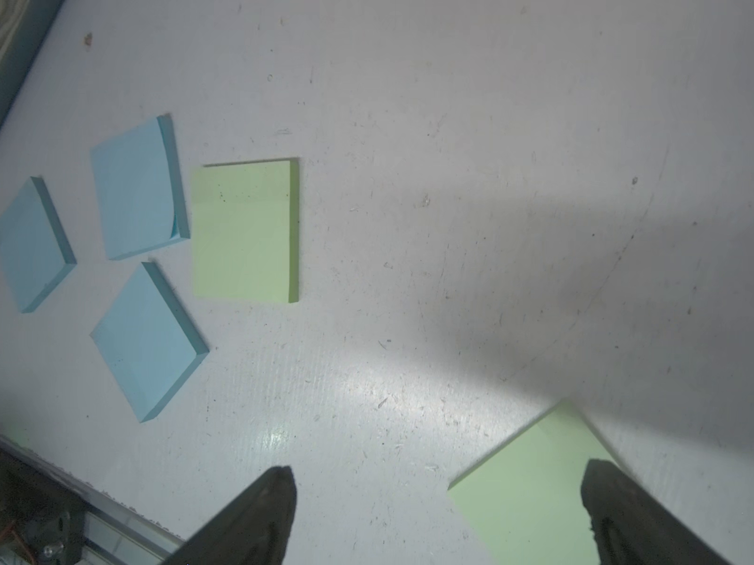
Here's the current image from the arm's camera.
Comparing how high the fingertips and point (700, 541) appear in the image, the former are higher.
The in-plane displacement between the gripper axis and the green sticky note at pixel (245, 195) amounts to 10.9 centimetres to the left and 5.3 centimetres up.
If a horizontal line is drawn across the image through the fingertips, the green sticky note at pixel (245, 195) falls above it.
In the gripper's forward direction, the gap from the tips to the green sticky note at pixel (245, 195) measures 13.7 centimetres.
